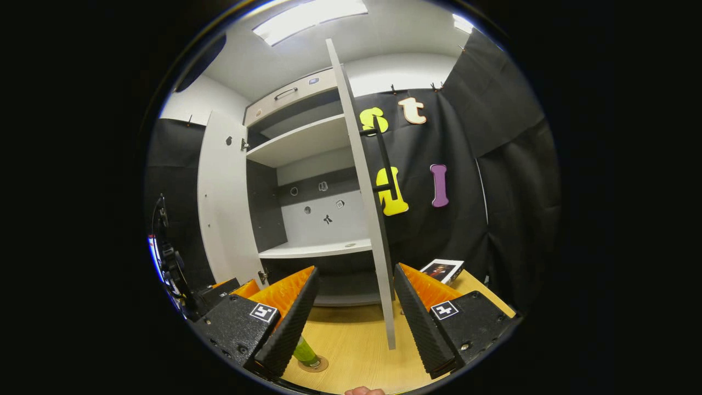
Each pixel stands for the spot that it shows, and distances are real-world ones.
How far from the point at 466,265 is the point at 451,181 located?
0.702 meters

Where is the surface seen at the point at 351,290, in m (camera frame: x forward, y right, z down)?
(0.535, -0.004, 0.352)

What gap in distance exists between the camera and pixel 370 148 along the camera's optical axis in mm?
965

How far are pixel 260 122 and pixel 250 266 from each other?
635 mm

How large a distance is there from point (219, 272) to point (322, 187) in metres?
0.555

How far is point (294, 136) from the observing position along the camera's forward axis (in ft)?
1.713

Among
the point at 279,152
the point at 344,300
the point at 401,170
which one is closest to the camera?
the point at 344,300

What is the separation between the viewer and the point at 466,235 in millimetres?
992

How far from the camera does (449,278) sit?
470mm

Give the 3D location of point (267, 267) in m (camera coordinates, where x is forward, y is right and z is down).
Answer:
(0.574, -0.333, 0.291)

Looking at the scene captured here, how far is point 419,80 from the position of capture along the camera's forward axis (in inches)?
45.60

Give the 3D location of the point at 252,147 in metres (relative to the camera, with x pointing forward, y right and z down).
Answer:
(0.611, -0.424, -0.258)

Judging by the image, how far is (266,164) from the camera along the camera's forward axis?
71.4 cm

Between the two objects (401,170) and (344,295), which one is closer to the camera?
(344,295)

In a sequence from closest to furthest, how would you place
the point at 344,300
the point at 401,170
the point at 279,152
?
the point at 344,300
the point at 279,152
the point at 401,170

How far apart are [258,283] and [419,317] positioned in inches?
24.69

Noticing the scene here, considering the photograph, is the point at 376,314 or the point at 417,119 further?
the point at 417,119

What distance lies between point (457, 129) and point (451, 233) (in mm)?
907

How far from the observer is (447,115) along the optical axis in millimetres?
1088

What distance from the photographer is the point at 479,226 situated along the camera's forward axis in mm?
1005

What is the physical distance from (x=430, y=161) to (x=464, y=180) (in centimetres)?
31.1

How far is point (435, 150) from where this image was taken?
3.280 ft
